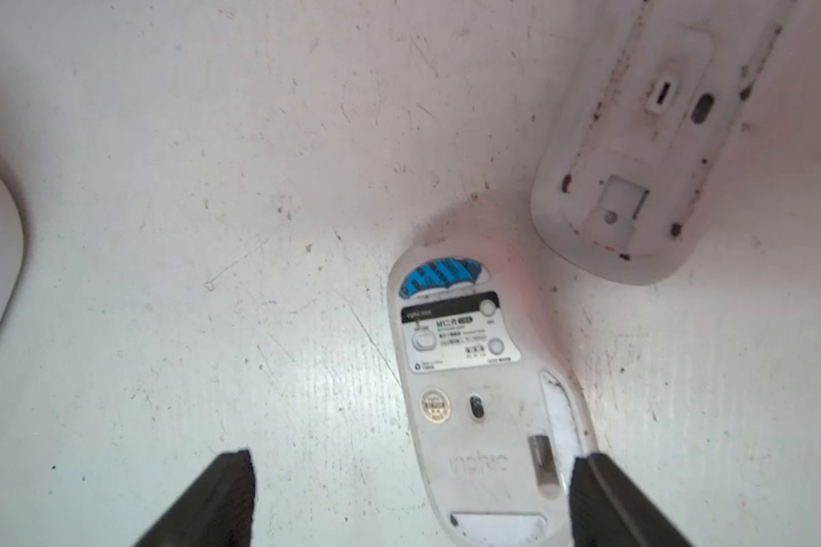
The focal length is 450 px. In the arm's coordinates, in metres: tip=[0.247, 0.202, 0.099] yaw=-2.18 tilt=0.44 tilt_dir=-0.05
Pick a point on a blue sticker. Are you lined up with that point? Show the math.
Blue sticker: pixel (439, 273)
Spot straight below the gripper: (466, 366)
Gap right in the image ~ -0.011 m
Gap up in the image ~ 0.029 m
Image right, in the arm's axes = (cos(yaw), sin(yaw)) = (cos(-2.18), sin(-2.18)) = (-0.572, -0.820)
Image up, in the arm's axes = (-sin(yaw), cos(yaw)) = (0.820, -0.572)
Move = gap right * image right + gap up * image up = -0.011 * (-0.572, -0.820) + 0.029 * (0.820, -0.572) = (0.030, -0.008) m
New position = tip + move = (0.247, 0.202) + (0.030, -0.008) = (0.277, 0.194) m
Distance to move = sqrt(0.030**2 + (-0.008)**2) = 0.031 m
Lined up (within 0.02 m)? 0.031 >= 0.02, so no
